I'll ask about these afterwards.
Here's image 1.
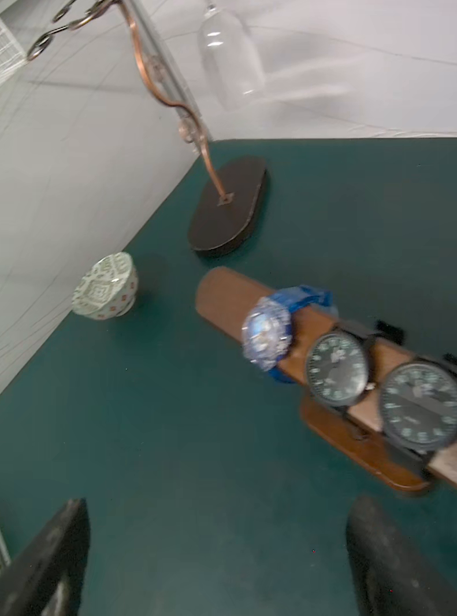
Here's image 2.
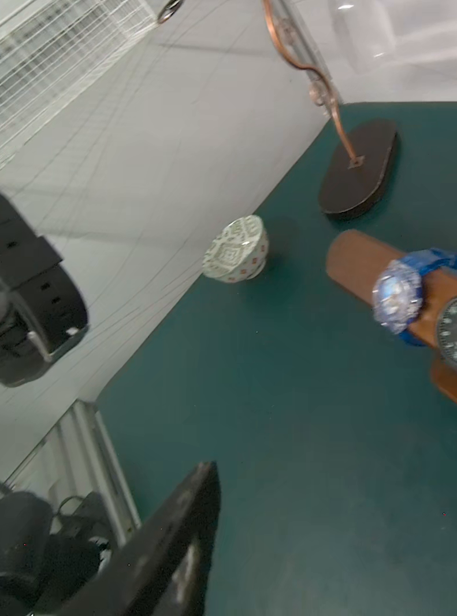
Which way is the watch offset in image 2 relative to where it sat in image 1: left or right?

Right.

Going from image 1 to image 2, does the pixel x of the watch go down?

No.

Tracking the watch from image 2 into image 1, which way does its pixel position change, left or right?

Left.

